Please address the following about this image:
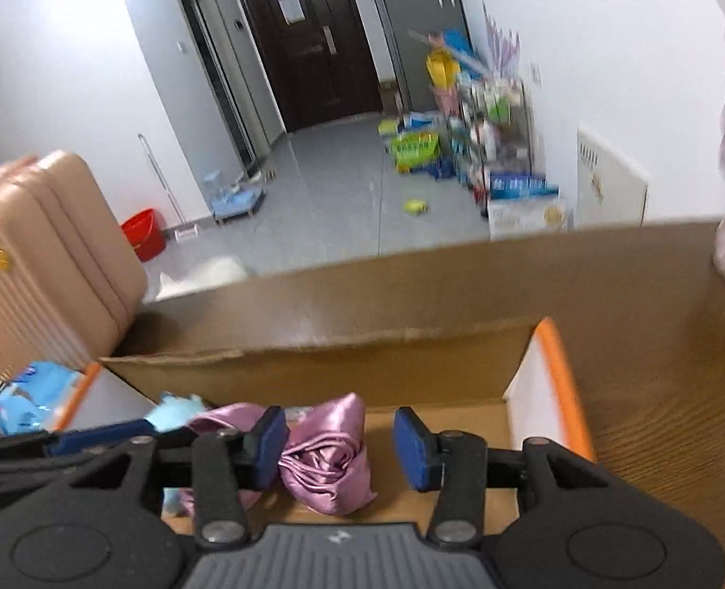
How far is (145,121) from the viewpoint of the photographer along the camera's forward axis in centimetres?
207.8

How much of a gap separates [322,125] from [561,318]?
4362mm

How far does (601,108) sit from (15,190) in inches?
48.34

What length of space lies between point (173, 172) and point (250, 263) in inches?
38.16

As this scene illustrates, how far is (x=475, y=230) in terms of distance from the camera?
1.763 meters

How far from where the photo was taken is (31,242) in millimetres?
259

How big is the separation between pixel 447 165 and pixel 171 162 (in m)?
1.755

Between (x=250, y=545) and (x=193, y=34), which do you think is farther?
(x=193, y=34)

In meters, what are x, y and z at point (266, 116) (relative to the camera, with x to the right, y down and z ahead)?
(-0.975, -1.879, 3.778)

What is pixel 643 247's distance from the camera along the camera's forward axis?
31.3 centimetres

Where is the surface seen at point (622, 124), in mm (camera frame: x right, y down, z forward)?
(660, -440, 778)

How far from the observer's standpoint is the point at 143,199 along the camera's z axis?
2.424m

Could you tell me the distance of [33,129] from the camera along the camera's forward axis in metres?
1.994

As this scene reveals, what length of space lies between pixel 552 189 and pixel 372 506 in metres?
1.453

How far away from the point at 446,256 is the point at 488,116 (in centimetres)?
139.9

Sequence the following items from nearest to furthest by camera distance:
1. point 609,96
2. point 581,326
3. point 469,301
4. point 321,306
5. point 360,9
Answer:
point 581,326 < point 469,301 < point 321,306 < point 609,96 < point 360,9

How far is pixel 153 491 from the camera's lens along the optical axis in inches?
2.57

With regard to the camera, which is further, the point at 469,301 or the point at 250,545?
the point at 469,301

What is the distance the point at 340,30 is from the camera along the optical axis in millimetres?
3479

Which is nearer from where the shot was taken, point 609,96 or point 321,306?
point 321,306

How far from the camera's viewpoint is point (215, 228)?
2557 mm

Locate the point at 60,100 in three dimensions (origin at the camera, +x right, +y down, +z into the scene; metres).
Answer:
(-2.051, -1.408, 1.897)

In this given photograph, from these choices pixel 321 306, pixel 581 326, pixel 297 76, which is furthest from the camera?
pixel 297 76
